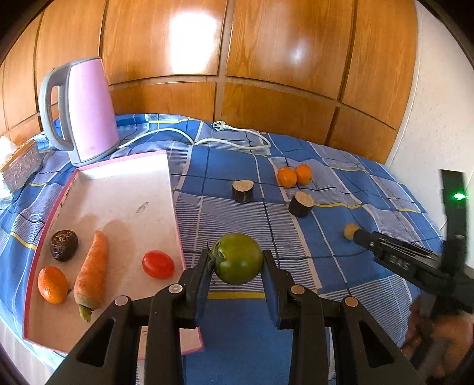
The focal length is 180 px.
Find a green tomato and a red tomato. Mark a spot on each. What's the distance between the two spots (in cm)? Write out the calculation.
Green tomato: at (238, 258), depth ~ 10.1 cm
Red tomato: at (158, 264), depth ~ 14.5 cm
Offset across the image ~ 7.4 cm
Depth offset = 14.5 - 10.1 = 4.4 cm
Straight-line distance = sqrt(offset across the image**2 + depth offset**2) = sqrt(7.4**2 + 4.4**2) = 8.6 cm
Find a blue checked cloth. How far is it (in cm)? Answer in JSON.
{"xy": [237, 166], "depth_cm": 34.1}
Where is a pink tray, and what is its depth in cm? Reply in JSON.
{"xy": [118, 189], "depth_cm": 24.6}
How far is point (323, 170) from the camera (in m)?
0.387
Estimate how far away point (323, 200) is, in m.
0.303
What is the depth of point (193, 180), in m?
0.297
